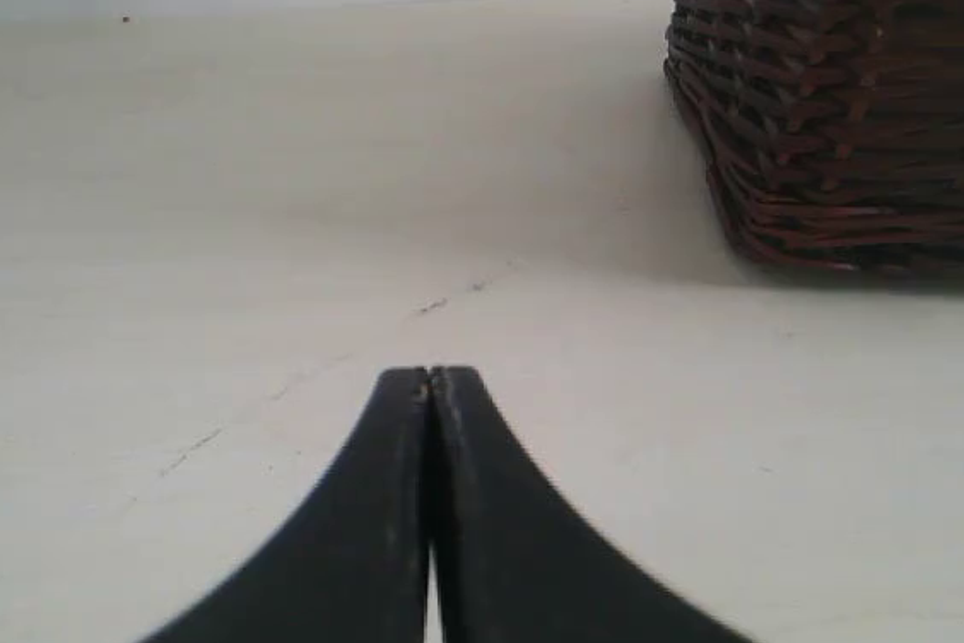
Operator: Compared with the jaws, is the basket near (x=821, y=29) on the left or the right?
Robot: It's right for the basket near (x=821, y=29).
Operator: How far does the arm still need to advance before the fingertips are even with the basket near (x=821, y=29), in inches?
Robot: About 9.2 in.
